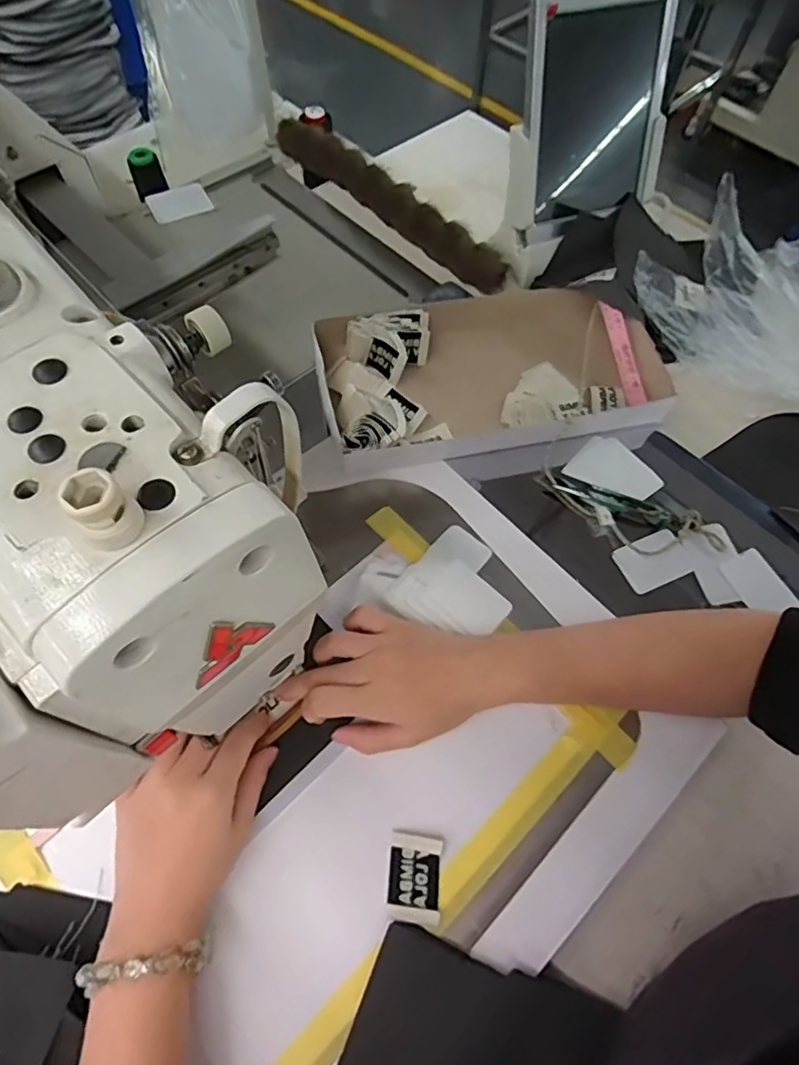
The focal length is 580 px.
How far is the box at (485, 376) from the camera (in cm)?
55.1
